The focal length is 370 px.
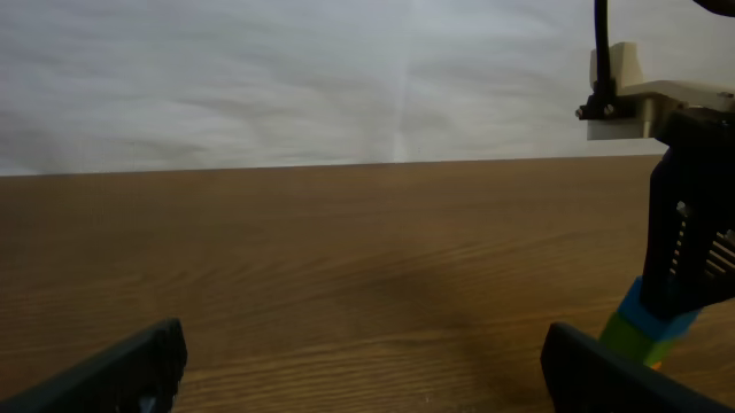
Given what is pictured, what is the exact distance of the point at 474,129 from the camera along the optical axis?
689 millimetres

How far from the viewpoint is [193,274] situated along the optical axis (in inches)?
14.80

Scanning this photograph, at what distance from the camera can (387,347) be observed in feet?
1.036

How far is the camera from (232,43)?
0.520m

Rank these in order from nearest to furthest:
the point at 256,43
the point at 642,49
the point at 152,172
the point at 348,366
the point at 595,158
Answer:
the point at 348,366 → the point at 256,43 → the point at 152,172 → the point at 642,49 → the point at 595,158

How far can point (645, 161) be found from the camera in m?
0.801

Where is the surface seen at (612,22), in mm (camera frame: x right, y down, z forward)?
(446, -326, 648)

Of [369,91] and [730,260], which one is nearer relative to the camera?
[730,260]

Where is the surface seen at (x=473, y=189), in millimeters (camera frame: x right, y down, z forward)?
(187, -29, 608)

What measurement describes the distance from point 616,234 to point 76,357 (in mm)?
623

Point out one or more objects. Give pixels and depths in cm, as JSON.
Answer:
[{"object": "blue cube", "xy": [654, 325], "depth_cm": 21.3}, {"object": "white wall", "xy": [287, 79], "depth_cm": 56.6}]

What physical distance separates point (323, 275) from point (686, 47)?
84.0cm

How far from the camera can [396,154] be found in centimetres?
67.7

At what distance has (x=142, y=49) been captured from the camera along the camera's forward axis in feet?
1.625

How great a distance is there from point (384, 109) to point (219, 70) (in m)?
0.262

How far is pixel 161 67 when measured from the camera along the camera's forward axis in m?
0.512

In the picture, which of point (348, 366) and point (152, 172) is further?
point (152, 172)

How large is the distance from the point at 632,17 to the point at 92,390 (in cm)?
87.3
